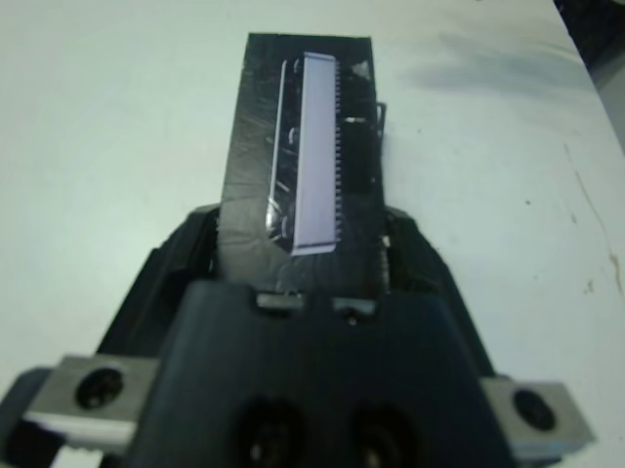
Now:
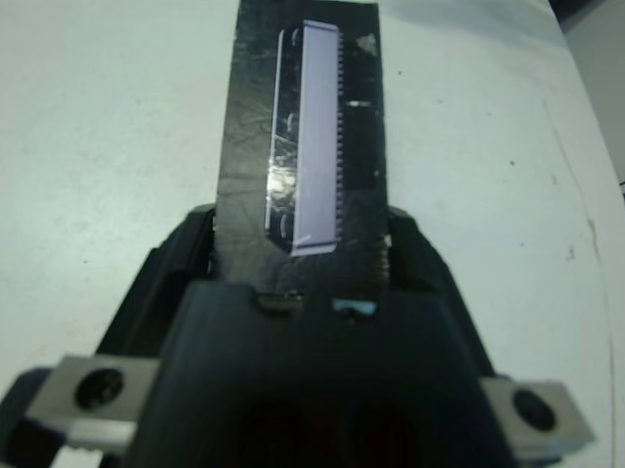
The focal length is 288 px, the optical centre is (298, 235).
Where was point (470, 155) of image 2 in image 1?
[483, 195]
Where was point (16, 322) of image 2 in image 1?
hidden
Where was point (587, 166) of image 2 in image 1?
[612, 204]
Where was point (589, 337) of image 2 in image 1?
[606, 368]
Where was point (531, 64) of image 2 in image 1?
[553, 112]
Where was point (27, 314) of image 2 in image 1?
hidden
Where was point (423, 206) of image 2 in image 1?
[434, 238]
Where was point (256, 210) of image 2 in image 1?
moved
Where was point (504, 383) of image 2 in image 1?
on the gripper
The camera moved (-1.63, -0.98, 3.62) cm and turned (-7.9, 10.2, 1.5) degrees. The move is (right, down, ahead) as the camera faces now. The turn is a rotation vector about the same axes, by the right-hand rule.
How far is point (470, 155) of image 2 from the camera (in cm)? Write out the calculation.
Match in image 1: (483, 195)
Lens distortion: small
Corrected for the turn = (483, 195) rotated by (7.9, -10.2, -1.5) degrees = (420, 155)
Shift in x = 420 - 470 = -50 px
Pixels from centre = 420 - 298 = 122 px
Depth = (focal length · move right - pixels from centre · move ahead) / shift = (288 · (-1.63) - 122 · 3.62) / (-50) = (-469.44 - 441.64) / (-50) = -911.08 / (-50) = 18.2 cm
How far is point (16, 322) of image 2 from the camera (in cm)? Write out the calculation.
Match in image 1: hidden, so can't triangulate
Estimated depth ≈ 10.2 cm
